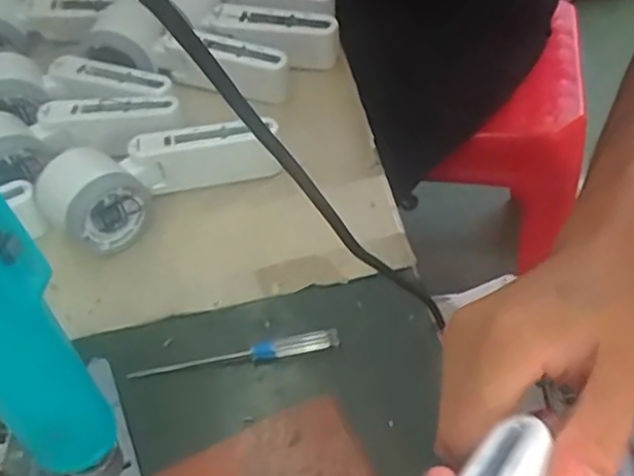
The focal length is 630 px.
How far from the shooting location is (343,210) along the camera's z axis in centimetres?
44.2

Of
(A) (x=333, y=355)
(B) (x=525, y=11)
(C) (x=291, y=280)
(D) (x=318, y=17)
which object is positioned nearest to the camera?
(A) (x=333, y=355)

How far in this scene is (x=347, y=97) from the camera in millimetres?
520

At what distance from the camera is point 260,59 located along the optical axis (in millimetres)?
496

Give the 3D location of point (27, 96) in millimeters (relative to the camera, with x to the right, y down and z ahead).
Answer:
(-222, -108, 488)

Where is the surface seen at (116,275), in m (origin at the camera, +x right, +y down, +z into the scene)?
(-0.135, 0.025, 0.428)

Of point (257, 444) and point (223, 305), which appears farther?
point (223, 305)

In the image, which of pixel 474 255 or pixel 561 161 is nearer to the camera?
pixel 561 161

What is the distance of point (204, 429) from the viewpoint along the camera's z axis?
0.362 metres

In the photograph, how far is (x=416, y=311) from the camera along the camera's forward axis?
384 millimetres

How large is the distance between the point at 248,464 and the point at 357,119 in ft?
0.950

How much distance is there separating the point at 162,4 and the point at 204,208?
1.002ft

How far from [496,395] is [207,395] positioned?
19.2cm

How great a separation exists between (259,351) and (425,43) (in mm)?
458

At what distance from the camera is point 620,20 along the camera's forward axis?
1.741m

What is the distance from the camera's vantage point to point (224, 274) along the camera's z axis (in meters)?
0.421

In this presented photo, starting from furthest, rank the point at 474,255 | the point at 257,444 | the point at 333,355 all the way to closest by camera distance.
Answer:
the point at 474,255
the point at 333,355
the point at 257,444

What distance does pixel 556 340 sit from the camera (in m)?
0.241

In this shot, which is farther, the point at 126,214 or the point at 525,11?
the point at 525,11

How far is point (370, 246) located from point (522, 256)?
489 millimetres

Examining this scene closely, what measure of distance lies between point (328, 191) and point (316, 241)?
4.4 centimetres

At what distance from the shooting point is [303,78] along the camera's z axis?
20.78 inches

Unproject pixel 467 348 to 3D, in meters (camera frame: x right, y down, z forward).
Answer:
(0.061, 0.045, 0.256)
